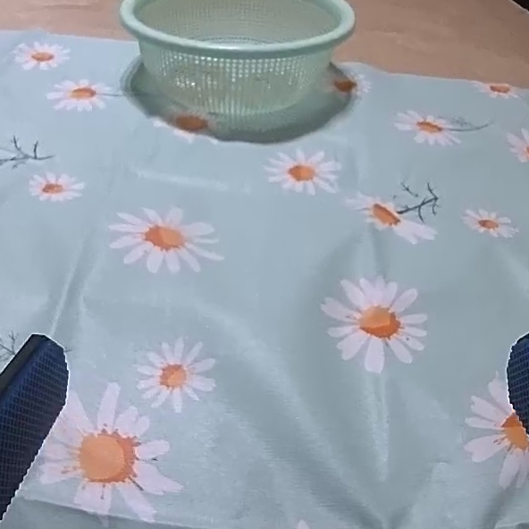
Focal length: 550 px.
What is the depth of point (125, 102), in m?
0.457
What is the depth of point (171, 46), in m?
0.400
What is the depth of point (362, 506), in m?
0.212
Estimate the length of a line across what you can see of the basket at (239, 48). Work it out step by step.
Real span ≈ 15.9 cm
Opposite edges: (139, 47), (336, 47)
Span in pixels = 336 − 139 = 197 px
